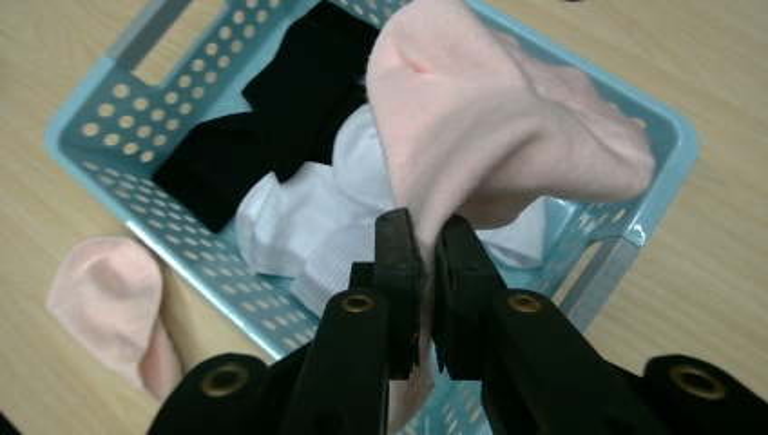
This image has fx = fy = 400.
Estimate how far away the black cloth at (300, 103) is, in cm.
29.4
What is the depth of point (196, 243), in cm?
24.0
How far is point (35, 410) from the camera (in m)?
0.287
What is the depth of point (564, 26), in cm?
28.7
